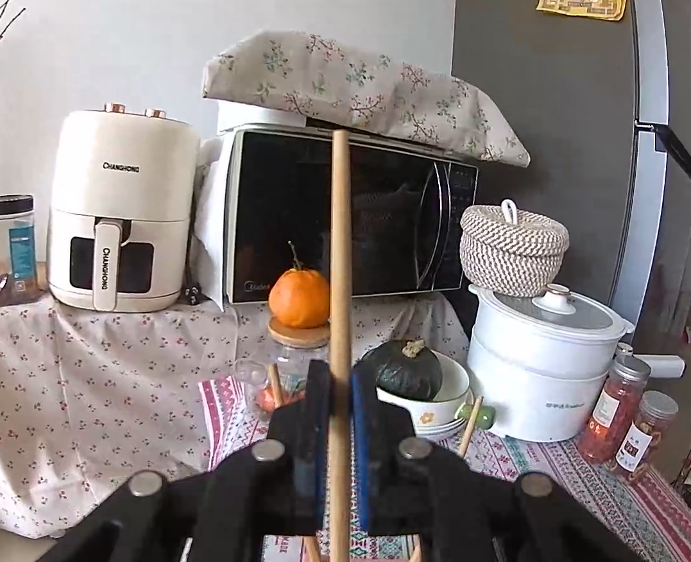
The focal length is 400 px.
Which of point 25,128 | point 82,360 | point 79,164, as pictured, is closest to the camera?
point 79,164

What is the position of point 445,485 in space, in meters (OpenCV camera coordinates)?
(0.019, 0.038, 0.064)

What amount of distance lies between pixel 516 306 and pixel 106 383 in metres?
0.61

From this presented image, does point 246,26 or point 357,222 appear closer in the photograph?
point 357,222

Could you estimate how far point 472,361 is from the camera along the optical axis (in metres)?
0.53

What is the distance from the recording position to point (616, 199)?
60.7 cm

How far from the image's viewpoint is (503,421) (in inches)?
18.88

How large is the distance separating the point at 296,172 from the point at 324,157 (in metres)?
0.05

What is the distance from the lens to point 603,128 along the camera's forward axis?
0.61 metres

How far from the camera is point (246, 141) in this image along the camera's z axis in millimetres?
479

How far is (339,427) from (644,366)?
1.618ft

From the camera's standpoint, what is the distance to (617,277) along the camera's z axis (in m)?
0.62

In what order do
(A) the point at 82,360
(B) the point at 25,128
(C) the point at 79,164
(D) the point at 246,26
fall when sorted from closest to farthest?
(C) the point at 79,164 → (A) the point at 82,360 → (B) the point at 25,128 → (D) the point at 246,26

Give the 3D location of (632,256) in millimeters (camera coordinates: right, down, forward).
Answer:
(531, -42, 588)

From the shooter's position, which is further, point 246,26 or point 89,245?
point 246,26

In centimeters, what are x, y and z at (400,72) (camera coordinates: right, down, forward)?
(8.4, -31.7, 53.9)

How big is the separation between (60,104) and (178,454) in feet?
2.33

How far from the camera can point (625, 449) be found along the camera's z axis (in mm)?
383

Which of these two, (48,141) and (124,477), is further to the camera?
(48,141)

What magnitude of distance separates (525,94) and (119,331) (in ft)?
3.04

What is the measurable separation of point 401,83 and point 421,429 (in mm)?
487

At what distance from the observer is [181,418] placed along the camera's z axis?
59.0 cm

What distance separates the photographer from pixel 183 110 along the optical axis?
0.72 meters
